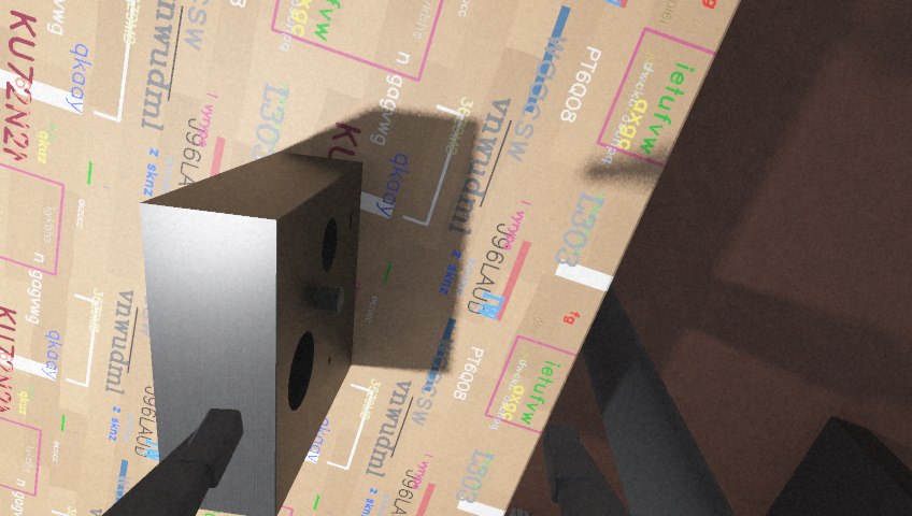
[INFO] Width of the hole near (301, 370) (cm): 3.8 cm
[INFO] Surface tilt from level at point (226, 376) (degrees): 0°
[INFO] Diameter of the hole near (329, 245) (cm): 2.9 cm
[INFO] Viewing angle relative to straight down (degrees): 19°
